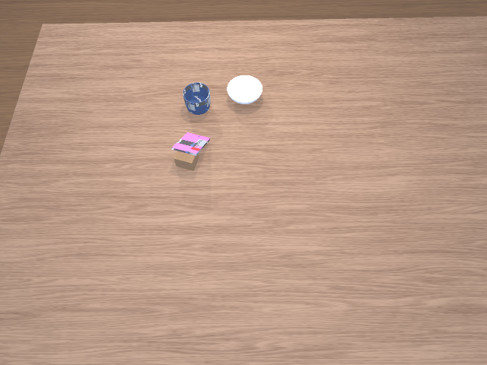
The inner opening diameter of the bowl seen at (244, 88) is 8.0 centimeters.
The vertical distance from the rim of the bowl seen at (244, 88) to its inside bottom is 2.6 centimeters.
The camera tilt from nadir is 29 degrees.
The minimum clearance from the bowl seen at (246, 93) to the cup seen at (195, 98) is 4.4 centimeters.
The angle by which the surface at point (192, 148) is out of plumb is 60 degrees.
